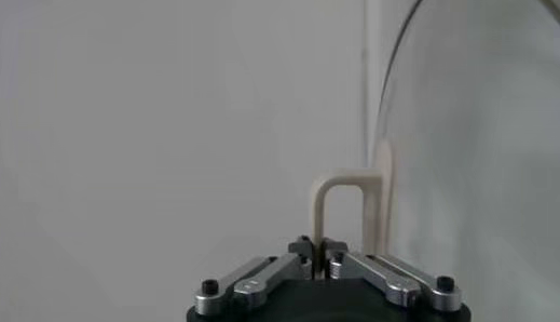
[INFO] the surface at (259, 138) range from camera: 595 mm
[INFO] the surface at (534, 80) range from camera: 165 mm
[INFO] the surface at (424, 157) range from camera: 313 mm
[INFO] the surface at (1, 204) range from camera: 619 mm
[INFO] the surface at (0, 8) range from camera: 576 mm
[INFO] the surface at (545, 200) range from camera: 160 mm
